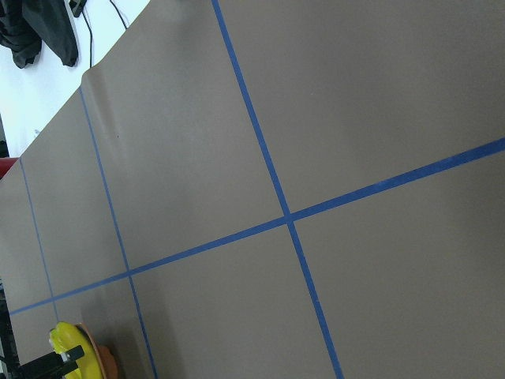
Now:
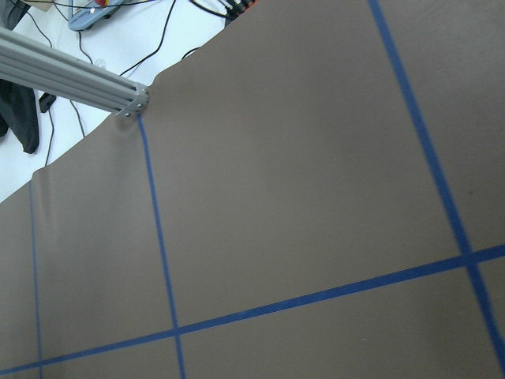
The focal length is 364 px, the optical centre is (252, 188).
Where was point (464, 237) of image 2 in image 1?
out of view
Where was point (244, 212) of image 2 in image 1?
[370, 58]
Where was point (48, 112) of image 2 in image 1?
[82, 15]
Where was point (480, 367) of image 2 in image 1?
out of view
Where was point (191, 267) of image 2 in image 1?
[298, 142]
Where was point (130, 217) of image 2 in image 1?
[209, 100]
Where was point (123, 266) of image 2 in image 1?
[208, 158]
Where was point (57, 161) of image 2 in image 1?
[107, 56]
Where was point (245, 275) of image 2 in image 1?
[378, 139]
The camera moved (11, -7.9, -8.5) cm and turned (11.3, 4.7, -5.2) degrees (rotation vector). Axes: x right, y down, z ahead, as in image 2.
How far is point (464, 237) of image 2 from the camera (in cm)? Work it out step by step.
In image 1: out of view, so can't triangulate
Depth ≈ 34.2 cm
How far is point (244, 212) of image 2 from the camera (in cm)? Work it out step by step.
In image 1: (370, 58)
Lens distortion: small
Without the rotation = (370, 58) rotated by (-11.3, -4.7, 5.2) degrees = (341, 145)
Disparity in x = 341 - 244 = 97 px
Pixels from centre = 341 - 252 = 89 px
Depth = (focal length * move right - pixels from centre * move ahead) / disparity = (364 * 11 - 89 * (-8.5)) / 97 = (4004 - (-756.5)) / 97 = 4760.5 / 97 = 49.1 cm
